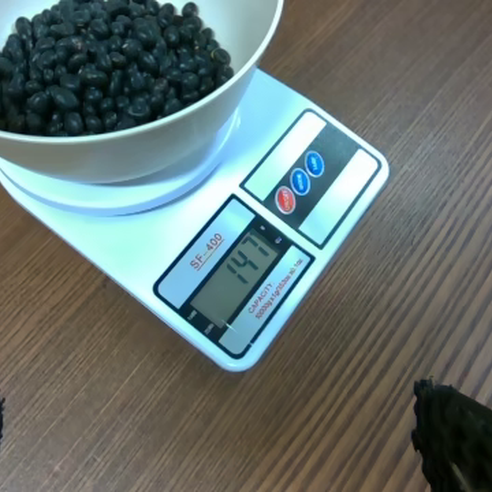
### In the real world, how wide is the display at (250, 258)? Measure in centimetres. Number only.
2.1

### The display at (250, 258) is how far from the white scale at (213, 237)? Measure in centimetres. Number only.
2.2

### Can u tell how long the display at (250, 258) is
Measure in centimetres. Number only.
5.0

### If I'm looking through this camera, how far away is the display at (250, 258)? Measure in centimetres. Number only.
22.9

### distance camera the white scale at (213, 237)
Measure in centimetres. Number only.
23.0

